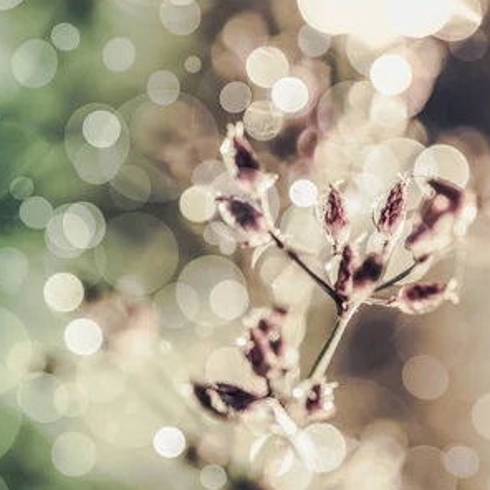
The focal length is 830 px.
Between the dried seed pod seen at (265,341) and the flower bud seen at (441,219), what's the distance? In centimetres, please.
1.2 centimetres
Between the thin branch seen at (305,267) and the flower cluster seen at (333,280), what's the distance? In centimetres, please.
0.2 centimetres
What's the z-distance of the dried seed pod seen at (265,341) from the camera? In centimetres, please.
4.8 centimetres
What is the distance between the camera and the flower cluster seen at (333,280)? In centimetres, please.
4.7 centimetres
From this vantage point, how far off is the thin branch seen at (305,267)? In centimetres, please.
4.7 centimetres
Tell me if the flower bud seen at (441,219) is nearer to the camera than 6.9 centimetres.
yes
